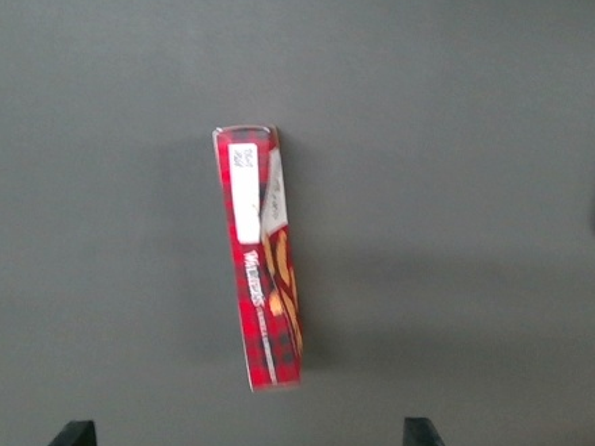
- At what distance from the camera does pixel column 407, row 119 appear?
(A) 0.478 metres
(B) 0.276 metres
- (A)
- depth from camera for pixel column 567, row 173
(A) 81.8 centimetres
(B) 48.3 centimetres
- (B)
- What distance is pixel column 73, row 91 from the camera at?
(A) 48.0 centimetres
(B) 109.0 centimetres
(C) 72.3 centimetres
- (A)
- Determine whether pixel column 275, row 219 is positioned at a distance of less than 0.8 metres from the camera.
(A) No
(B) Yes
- (B)
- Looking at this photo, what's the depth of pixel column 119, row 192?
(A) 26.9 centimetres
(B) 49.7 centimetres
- (B)
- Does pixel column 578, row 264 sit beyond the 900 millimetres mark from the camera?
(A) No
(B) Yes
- (A)
